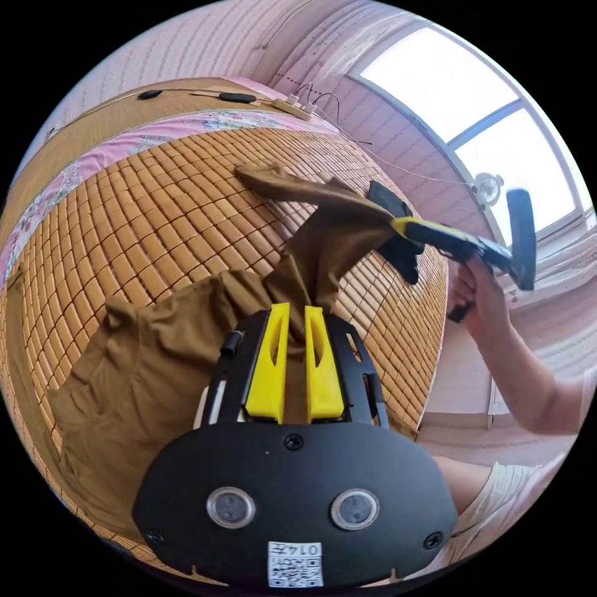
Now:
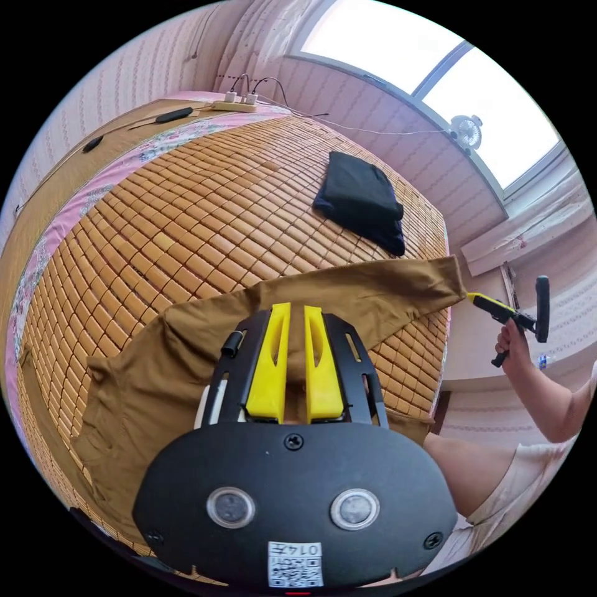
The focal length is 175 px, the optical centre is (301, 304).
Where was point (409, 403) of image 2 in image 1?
[404, 410]
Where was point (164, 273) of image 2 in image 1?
[224, 238]
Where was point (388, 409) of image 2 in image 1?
[388, 410]
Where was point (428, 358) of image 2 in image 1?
[422, 375]
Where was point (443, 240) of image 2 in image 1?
[444, 281]
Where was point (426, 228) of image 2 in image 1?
[433, 267]
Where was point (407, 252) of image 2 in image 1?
[417, 282]
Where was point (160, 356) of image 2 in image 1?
[203, 317]
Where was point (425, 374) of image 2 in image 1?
[418, 387]
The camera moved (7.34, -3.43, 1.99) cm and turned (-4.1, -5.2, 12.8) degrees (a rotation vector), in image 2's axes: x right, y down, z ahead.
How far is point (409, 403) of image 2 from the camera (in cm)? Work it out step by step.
In image 1: (404, 410)
Lens distortion: too large to triangulate
Depth by eye: about 22.8 cm
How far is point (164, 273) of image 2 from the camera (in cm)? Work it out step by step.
In image 1: (224, 238)
Lens distortion: too large to triangulate
Depth by eye: about 17.2 cm
